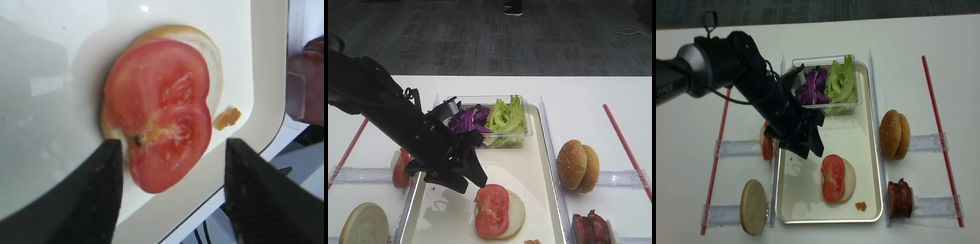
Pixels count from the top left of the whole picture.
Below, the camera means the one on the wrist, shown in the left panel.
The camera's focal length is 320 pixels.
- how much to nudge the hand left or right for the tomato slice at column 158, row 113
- 7 millimetres to the left
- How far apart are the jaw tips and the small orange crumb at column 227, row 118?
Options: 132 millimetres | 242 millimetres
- 132 millimetres
